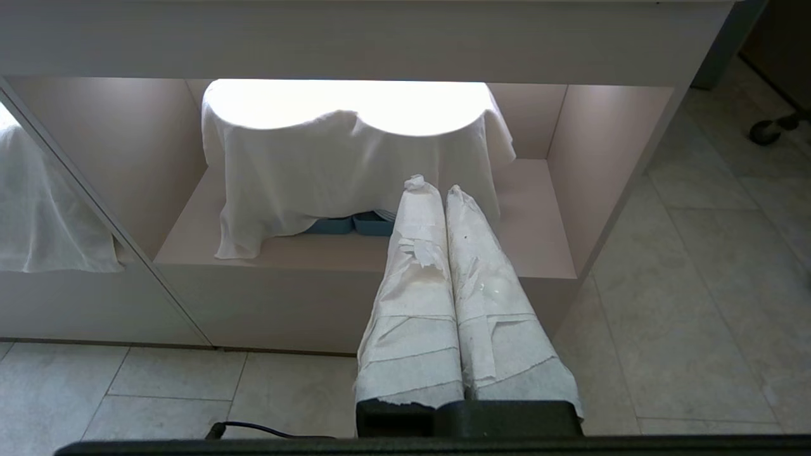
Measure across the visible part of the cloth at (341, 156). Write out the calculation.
Physical size ≈ 51.8 cm
Edge pixels: (222, 170), (510, 137)
Size in pixels = √((510 − 222)² + (170 − 137)²) = 290 px
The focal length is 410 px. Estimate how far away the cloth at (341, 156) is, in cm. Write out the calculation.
Depth = focal length × physical size / size in pixels = 410 × 51.8 / 290 = 73.2 cm
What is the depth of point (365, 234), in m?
0.83
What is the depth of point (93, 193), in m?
0.66
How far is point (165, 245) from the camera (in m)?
0.82
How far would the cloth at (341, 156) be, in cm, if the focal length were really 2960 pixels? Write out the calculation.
Depth = focal length × physical size / size in pixels = 2960 × 51.8 / 290 = 528.7 cm
